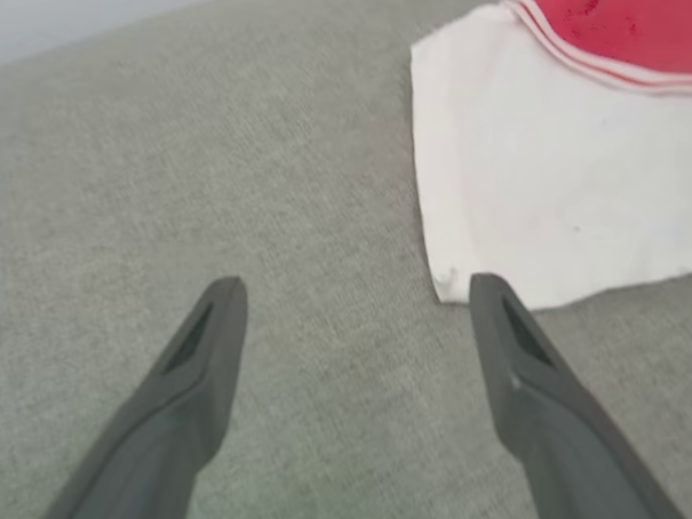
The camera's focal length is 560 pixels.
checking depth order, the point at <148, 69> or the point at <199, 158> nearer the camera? the point at <199, 158>
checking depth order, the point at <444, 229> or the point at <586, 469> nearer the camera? the point at <586, 469>
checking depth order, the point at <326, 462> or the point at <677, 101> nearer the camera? the point at <326, 462>
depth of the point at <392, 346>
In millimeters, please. around 177 mm
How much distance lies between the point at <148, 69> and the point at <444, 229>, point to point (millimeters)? around 168 mm
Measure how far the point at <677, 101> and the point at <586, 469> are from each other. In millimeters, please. around 188 mm
